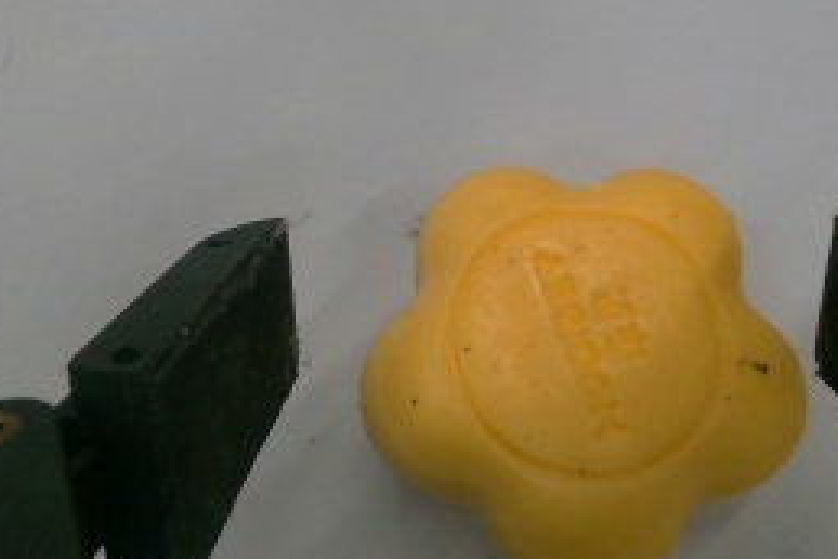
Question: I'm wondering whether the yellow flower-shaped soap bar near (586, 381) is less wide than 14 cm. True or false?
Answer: true

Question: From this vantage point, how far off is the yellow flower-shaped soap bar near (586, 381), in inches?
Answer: approximately 3.8 in

